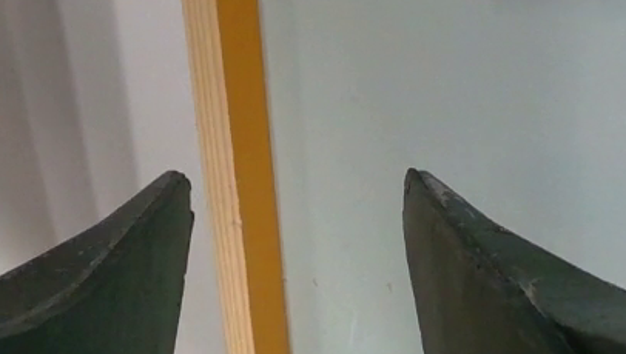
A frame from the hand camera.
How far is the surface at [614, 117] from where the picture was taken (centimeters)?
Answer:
15.5 cm
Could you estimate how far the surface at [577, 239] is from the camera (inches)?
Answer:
6.8 in
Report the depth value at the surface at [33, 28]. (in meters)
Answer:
0.276 m
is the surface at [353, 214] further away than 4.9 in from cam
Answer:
yes
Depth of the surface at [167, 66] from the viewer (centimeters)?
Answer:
23.6 cm
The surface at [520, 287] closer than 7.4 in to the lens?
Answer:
yes
